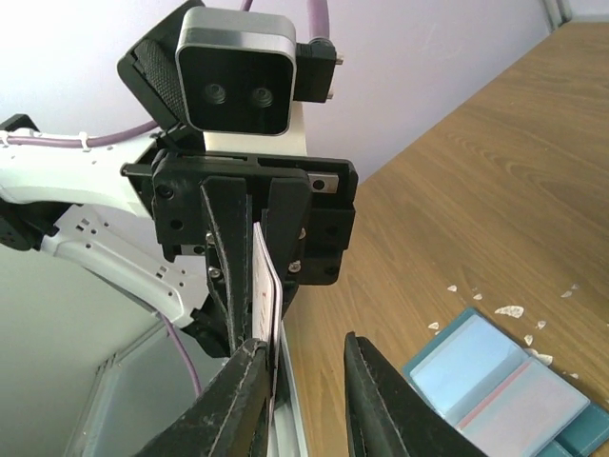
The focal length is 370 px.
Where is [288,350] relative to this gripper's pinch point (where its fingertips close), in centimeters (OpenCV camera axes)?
(-2.6, 14.7, 45.9)

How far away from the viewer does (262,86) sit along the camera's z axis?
139mm

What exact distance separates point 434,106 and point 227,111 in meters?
0.69

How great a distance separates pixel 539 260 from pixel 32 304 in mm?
990

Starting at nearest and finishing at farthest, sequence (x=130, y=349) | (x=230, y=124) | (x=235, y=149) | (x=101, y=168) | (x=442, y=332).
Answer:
(x=230, y=124)
(x=235, y=149)
(x=101, y=168)
(x=442, y=332)
(x=130, y=349)

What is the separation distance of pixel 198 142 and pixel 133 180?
0.06 m

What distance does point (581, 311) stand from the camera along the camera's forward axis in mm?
338

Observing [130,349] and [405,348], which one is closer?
[405,348]

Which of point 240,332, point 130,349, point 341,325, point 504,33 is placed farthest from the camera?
point 130,349

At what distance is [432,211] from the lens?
0.56 meters

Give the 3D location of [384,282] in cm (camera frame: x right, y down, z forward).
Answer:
(11.1, 7.3, 52.2)

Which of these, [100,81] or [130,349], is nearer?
[100,81]

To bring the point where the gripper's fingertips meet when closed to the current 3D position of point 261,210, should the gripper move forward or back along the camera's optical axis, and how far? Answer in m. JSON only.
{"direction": "forward", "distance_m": 0.078}

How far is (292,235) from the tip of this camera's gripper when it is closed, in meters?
0.07

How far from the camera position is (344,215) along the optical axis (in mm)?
196

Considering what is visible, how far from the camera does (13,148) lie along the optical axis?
1.111ft

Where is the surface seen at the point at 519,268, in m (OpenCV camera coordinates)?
(0.234, 0.042, 0.406)

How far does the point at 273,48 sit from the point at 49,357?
1.07 metres

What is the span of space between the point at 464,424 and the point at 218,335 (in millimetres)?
303

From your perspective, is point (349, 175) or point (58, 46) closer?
point (349, 175)

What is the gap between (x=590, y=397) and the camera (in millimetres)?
293

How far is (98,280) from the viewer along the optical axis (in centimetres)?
84.3

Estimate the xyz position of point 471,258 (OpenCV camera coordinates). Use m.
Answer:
(0.203, 0.035, 0.456)

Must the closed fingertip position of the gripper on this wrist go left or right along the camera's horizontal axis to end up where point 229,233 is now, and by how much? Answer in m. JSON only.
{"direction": "left", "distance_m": 0.031}

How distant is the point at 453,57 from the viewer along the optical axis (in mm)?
711

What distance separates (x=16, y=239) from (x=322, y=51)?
418 mm

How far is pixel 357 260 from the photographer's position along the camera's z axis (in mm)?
593
